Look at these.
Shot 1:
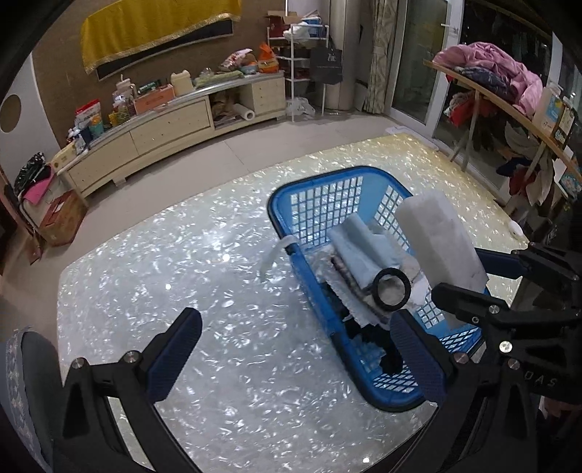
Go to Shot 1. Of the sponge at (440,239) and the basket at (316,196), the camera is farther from the basket.
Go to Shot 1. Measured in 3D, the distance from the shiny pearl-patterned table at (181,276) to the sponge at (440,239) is 35.7 centimeters.
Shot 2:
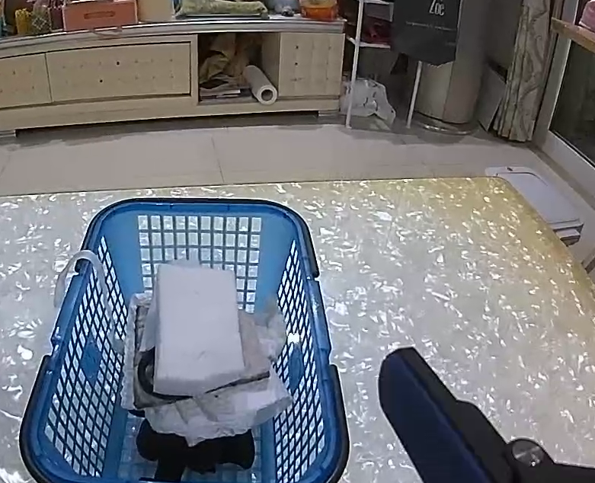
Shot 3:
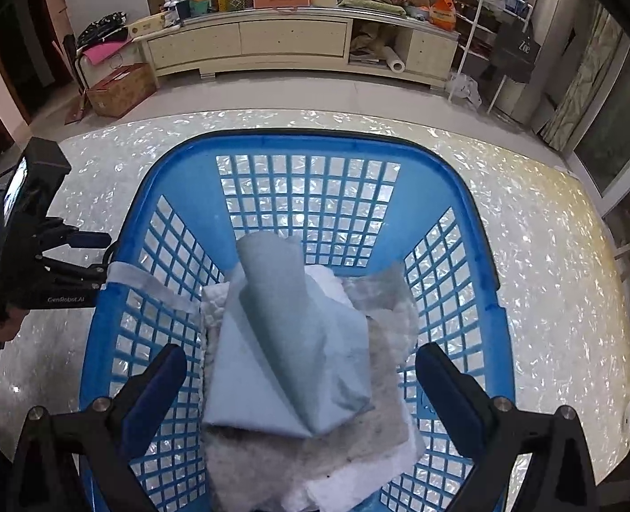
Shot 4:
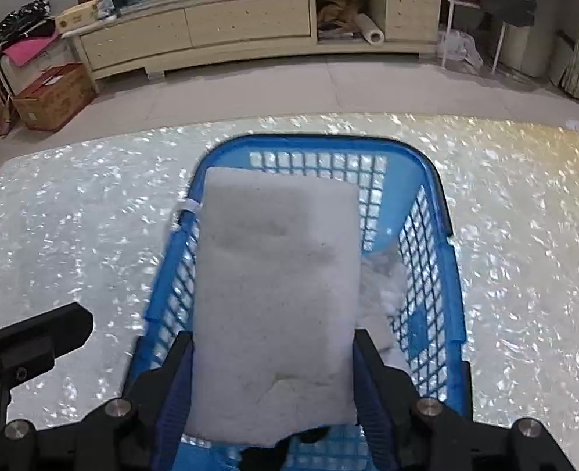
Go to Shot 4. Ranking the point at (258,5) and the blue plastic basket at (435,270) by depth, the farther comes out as the point at (258,5).
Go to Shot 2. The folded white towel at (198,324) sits 30.1 centimeters from the camera.
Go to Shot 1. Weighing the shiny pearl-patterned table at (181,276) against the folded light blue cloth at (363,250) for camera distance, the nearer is the folded light blue cloth.
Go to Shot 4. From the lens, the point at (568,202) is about 38.8 centimeters away.
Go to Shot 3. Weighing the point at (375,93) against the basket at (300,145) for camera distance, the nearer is the basket at (300,145).
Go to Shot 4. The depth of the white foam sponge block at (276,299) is 11.2 centimeters.
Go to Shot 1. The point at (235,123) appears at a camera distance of 140.6 centimeters.
